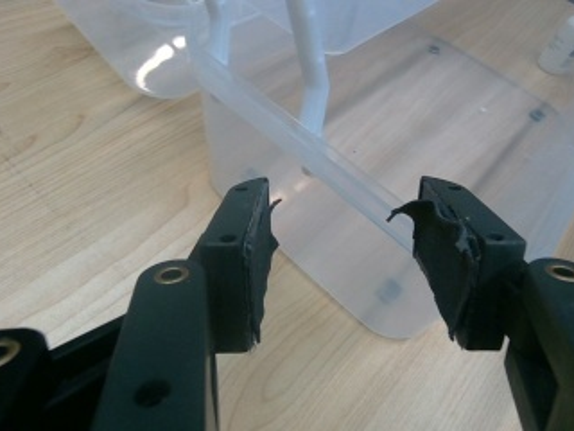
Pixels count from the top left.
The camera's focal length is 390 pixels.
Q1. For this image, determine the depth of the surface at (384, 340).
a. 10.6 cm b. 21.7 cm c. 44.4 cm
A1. b. 21.7 cm

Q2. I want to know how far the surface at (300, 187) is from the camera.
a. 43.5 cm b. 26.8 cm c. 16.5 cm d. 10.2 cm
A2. b. 26.8 cm

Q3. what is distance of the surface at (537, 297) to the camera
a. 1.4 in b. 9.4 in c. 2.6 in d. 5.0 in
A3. c. 2.6 in

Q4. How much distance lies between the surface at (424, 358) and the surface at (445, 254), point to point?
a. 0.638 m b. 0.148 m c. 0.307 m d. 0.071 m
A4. b. 0.148 m

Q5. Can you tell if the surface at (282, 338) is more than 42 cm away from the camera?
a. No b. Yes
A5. a. No

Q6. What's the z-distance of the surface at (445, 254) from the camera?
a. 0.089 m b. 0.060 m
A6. a. 0.089 m

